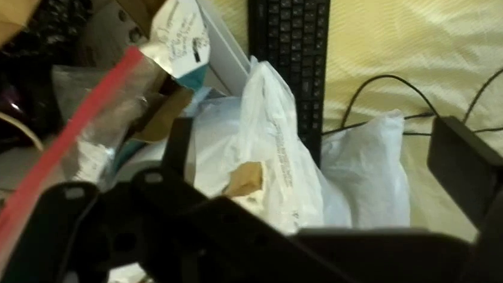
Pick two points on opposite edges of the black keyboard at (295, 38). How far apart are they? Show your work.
Real span ~ 13.0 cm
Edge pixels: (249, 38), (327, 38)
Span in pixels = 327 - 249 = 78 px
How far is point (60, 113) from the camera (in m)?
0.390
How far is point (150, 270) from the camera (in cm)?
11.4
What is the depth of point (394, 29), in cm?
77.2
